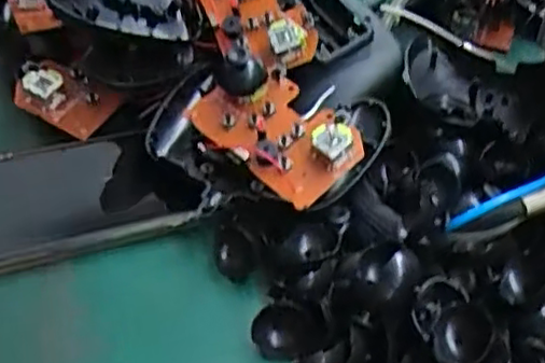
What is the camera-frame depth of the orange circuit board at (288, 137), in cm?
38.2
